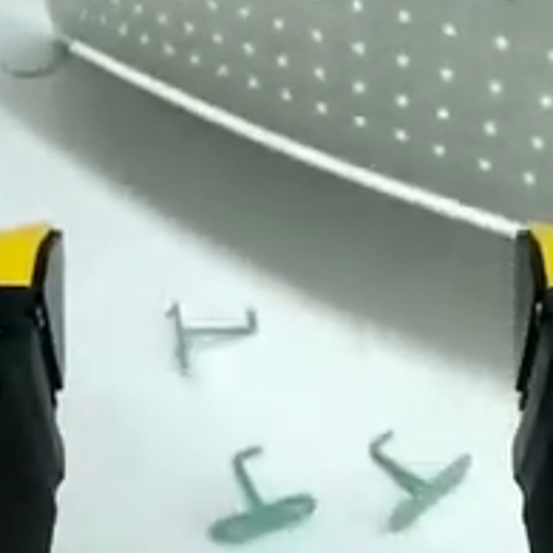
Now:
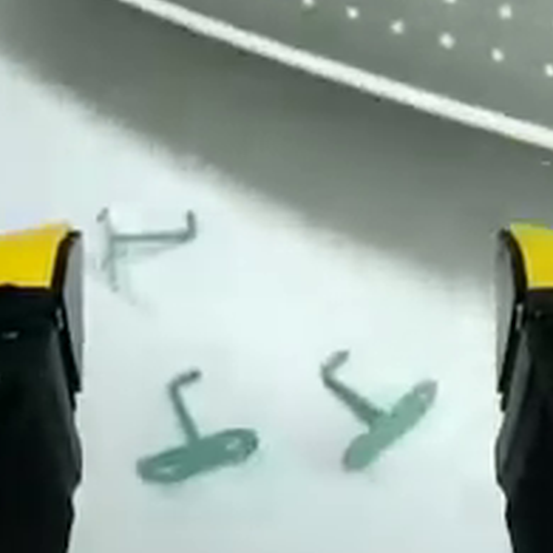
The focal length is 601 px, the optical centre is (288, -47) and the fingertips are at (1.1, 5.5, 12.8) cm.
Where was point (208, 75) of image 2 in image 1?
[262, 181]
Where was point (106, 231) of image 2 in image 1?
[175, 325]
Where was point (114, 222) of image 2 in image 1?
[183, 317]
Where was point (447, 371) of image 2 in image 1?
[481, 448]
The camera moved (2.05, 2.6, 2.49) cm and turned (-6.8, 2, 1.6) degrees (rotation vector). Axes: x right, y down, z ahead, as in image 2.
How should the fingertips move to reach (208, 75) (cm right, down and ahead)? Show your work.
Same point in image 1: (262, 181)
Lens distortion: significant, but it mostly cancels in the depth
Corrected for the turn = (262, 181) rotated by (6.8, -2, -1.6) degrees = (247, 104)
Shift in x = 247 - 208 = 39 px
Pixels from centre = 247 - 288 = -41 px
Depth = (focal length × move right - pixels from centre × move ahead) / shift = (601 × 2.05 - (-41) × 2.49) / 39 = (1232.05 - (-102.09)) / 39 = 1334.14 / 39 = 34.2 cm
Right of the camera ≈ -4.6 cm
Down from the camera ≈ 7.1 cm
From the fingertips = (right, down, depth) - fingertips = (-4.6, 7.1, 34.2) - (1.1, 5.5, 12.8) = (-5.7, 1.6, 21.4) cm
Would closing now pinch that exact spot? no
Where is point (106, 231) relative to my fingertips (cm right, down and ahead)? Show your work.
Same point in image 1: (175, 325)
Lens distortion: significant, but it mostly cancels in the depth
Corrected for the turn = (175, 325) rotated by (6.8, -2, -1.6) degrees = (170, 238)
Shift in x = 170 - 106 = 64 px
Pixels from centre = 170 - 288 = -118 px
Depth = (focal length × move right - pixels from centre × move ahead) / shift = (601 × 2.05 - (-118) × 2.49) / 64 = (1232.05 - (-293.82)) / 64 = 1525.87 / 64 = 23.8 cm
Right of the camera ≈ -8.1 cm
Down from the camera ≈ 12.4 cm
From the fingertips = (right, down, depth) - fingertips = (-8.1, 12.4, 23.8) - (1.1, 5.5, 12.8) = (-9.2, 6.9, 11.0) cm
Would closing now pinch that exact spot? no
